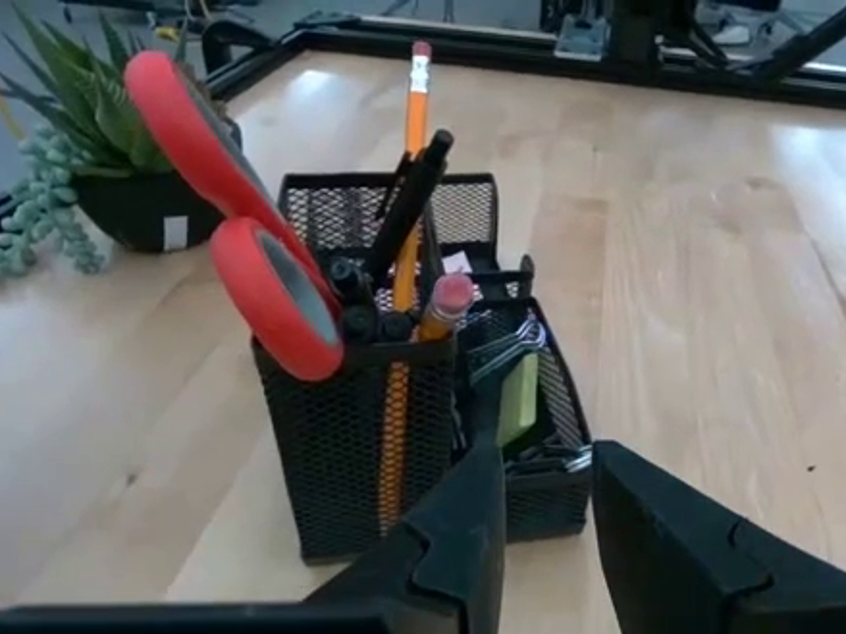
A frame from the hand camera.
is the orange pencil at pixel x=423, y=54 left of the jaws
Yes.

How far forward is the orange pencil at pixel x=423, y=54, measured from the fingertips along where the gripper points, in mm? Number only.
166

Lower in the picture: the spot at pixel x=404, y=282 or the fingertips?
The fingertips.

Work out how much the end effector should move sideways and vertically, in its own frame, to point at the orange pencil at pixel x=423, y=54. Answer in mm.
left 34 and up 82

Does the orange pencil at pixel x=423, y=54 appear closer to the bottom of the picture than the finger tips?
No.

